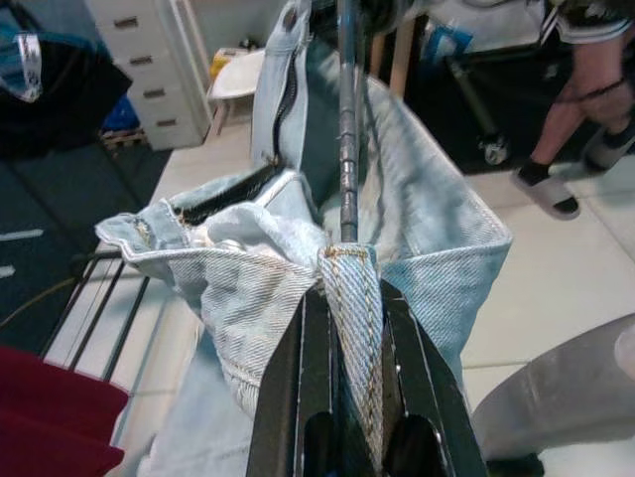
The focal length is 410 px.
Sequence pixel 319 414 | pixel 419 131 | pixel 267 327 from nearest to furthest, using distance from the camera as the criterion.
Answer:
1. pixel 319 414
2. pixel 267 327
3. pixel 419 131

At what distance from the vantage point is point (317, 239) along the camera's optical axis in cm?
13.8

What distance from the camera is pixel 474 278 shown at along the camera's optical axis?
0.378 feet

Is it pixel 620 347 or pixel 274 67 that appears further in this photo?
pixel 620 347

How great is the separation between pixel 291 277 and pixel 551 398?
38.0 centimetres

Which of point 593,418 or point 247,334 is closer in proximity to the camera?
point 247,334

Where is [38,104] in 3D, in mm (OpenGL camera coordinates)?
(-570, 263, -805)

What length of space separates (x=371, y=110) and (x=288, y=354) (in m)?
0.151

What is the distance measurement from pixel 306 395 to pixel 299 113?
16.5cm

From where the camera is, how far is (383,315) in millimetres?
83

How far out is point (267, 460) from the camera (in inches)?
2.49

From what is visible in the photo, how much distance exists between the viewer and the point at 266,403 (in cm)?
7.0

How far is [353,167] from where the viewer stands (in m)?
0.116

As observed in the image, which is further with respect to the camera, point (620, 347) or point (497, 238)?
point (620, 347)

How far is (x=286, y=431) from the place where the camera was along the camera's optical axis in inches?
2.51

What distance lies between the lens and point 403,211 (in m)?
0.178

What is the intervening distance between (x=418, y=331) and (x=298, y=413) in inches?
1.14

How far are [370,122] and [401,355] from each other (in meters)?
0.147

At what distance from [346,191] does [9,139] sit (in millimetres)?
978

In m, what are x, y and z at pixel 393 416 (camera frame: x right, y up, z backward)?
(0.013, -0.031, -0.069)

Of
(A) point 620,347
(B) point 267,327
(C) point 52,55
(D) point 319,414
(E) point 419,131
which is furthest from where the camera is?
(C) point 52,55

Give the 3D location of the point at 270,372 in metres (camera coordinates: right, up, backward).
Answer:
(-0.010, -0.026, -0.076)

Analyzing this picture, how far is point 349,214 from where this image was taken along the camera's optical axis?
10.9 centimetres
